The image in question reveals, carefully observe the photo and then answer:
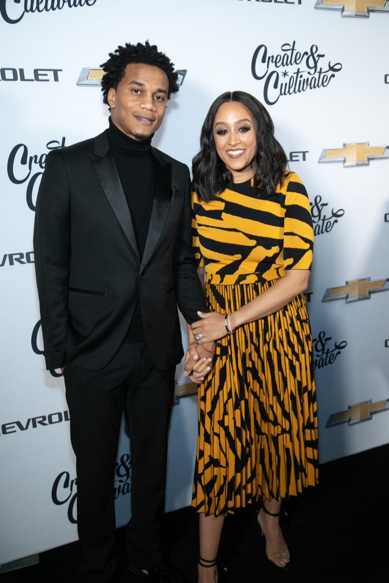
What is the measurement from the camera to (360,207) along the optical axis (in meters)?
2.66

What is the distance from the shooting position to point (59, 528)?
237cm

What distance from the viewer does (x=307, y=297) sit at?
8.73 ft

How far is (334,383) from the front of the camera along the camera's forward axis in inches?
112

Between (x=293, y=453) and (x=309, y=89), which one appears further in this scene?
(x=309, y=89)

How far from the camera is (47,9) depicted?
1867 mm

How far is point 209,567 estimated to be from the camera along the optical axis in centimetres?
201

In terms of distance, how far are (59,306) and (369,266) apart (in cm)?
181

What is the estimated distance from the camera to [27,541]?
2.31 metres

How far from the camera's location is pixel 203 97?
2.18 metres

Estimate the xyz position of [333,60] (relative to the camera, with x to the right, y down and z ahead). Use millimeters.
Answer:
(668, -1113, 2422)

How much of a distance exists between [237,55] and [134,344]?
136cm

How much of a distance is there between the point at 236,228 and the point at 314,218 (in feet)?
2.76

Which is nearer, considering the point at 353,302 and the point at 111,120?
the point at 111,120

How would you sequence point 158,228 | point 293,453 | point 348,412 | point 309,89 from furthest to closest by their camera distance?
point 348,412 > point 309,89 > point 293,453 > point 158,228

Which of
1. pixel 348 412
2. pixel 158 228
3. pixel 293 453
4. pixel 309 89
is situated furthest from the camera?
pixel 348 412

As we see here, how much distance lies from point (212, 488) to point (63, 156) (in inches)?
52.3

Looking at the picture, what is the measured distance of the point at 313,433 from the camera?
6.61 ft

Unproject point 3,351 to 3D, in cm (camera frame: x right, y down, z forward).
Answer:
(-79, 25, 208)

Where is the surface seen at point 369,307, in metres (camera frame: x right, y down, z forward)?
(0.98, 0.09, 2.83)

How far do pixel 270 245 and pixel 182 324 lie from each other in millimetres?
741

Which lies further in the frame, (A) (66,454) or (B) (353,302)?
(B) (353,302)

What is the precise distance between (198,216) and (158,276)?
34 cm
